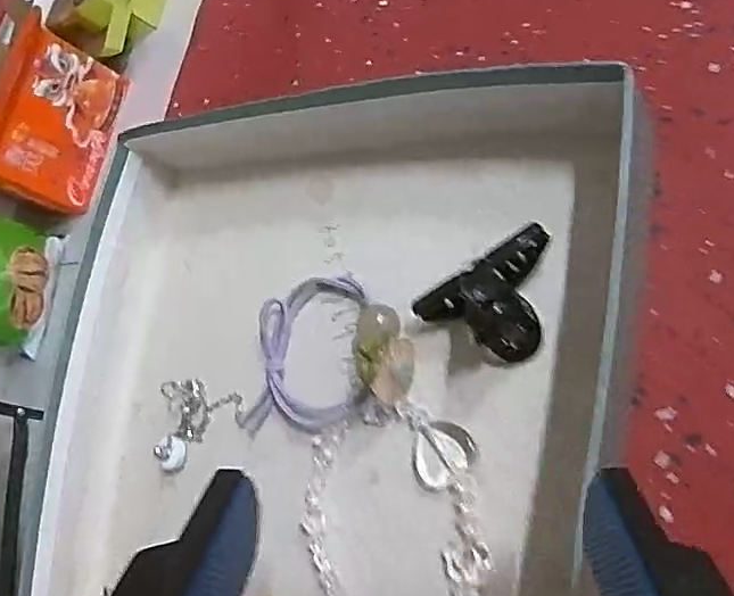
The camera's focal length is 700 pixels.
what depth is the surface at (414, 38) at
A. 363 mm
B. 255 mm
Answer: B. 255 mm
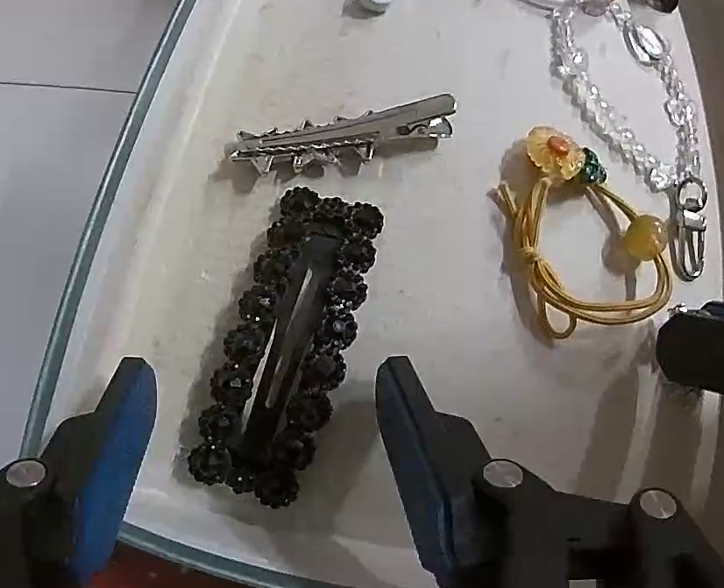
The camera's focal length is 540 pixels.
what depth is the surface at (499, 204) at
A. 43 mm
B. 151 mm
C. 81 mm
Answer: B. 151 mm
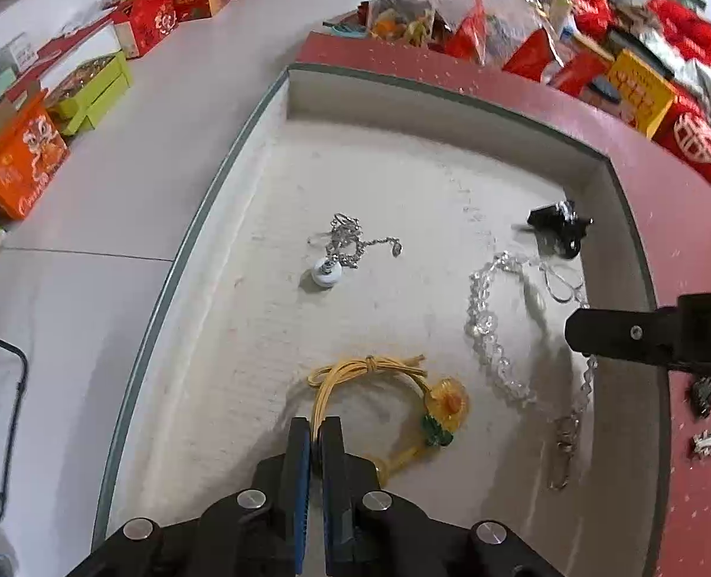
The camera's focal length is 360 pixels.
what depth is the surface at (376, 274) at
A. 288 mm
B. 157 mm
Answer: B. 157 mm
